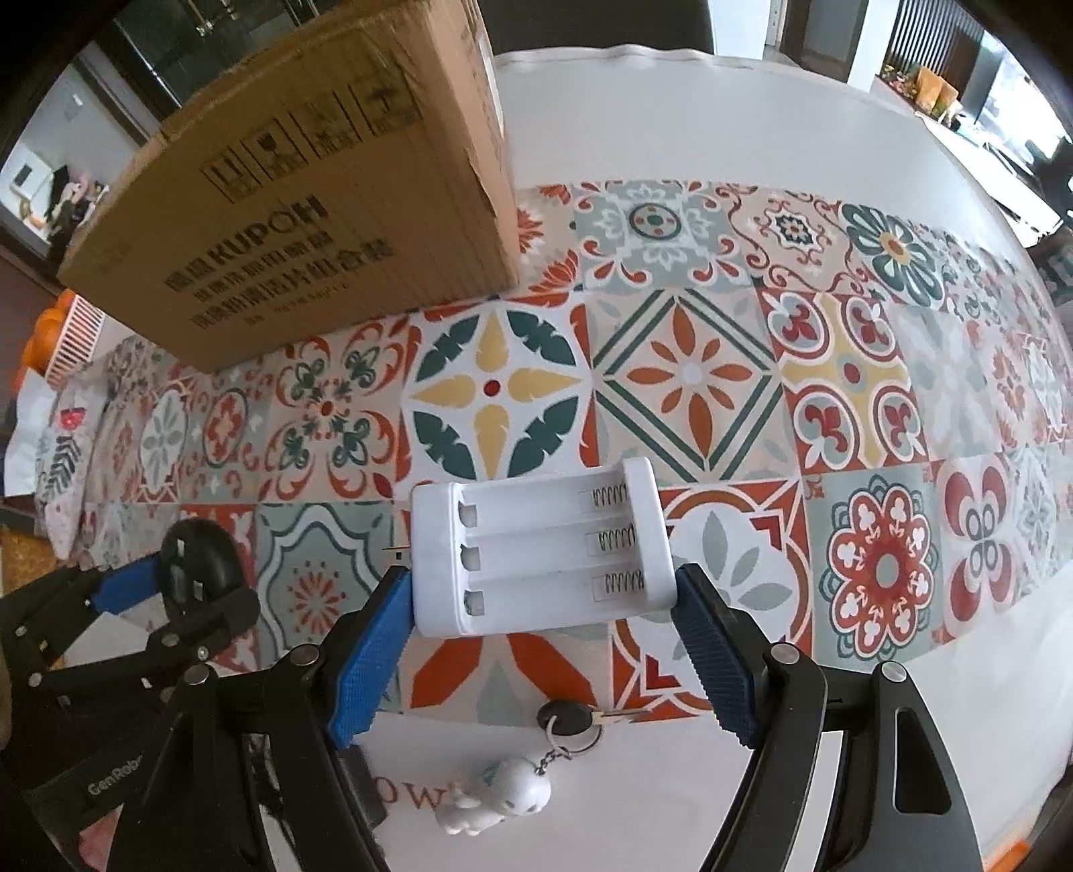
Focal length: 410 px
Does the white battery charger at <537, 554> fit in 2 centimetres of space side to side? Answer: nope
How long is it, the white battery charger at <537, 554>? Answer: 7.2 centimetres
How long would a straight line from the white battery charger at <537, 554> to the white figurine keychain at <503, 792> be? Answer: 9.8 centimetres
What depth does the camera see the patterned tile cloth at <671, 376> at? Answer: 17.5 centimetres
